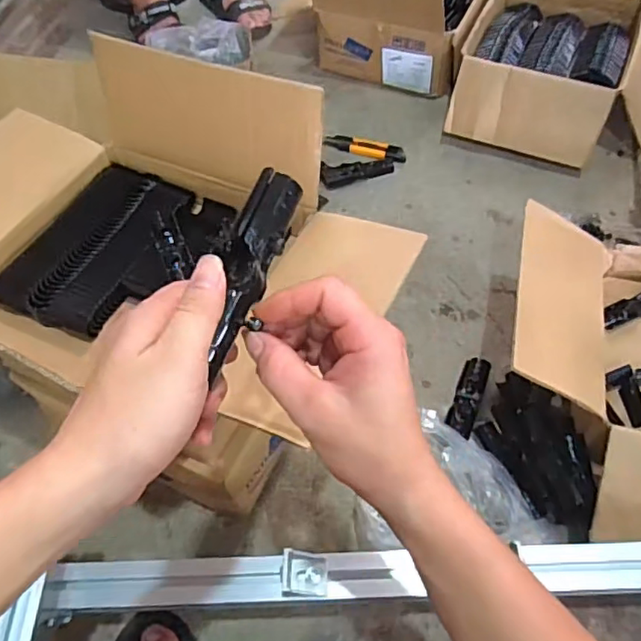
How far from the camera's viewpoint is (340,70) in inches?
48.05

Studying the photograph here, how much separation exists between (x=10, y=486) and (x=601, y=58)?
1.272 meters

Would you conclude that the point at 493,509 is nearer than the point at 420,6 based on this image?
Yes

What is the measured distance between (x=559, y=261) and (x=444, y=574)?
1.677 ft

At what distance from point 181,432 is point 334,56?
1.110 meters

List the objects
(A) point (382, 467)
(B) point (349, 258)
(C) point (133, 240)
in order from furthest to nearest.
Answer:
1. (C) point (133, 240)
2. (B) point (349, 258)
3. (A) point (382, 467)

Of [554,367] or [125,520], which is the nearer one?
[554,367]

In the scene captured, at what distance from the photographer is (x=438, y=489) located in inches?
12.26

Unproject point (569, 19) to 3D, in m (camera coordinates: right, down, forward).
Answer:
(0.518, -0.625, 1.189)

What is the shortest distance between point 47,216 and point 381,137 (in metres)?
0.620

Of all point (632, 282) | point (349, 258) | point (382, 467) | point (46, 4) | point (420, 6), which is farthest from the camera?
point (46, 4)

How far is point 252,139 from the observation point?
0.629 metres

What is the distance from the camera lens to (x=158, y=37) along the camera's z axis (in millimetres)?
1193

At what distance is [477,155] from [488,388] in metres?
0.484

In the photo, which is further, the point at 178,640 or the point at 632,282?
the point at 632,282

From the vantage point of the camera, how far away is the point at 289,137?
0.624 metres

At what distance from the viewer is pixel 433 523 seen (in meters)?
0.305

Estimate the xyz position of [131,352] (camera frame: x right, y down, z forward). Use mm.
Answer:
(-84, 14, 267)

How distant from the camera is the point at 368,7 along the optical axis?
109.4cm

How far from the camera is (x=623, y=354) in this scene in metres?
0.760

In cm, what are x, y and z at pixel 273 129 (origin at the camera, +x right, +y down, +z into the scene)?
(-4.9, -20.3, 62.0)

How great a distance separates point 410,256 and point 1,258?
1.556 ft

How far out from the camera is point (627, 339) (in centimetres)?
77.5
